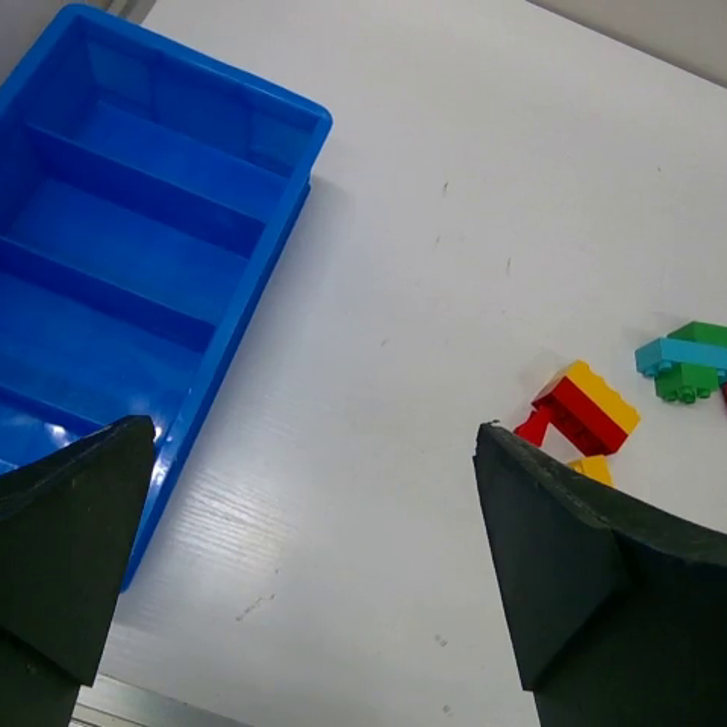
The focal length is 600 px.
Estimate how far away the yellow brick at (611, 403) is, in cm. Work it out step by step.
Real span ≈ 6.3 cm
Opposite edges: (571, 365), (635, 426)
Span in the image = √((635 - 571)² + (426 - 365)²) = 88 px
Depth = focal length × real span / span in the image = 600 × 6.3 / 88 = 43.0 cm
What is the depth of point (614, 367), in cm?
48.4
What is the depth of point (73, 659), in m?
0.107
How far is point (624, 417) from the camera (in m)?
0.435
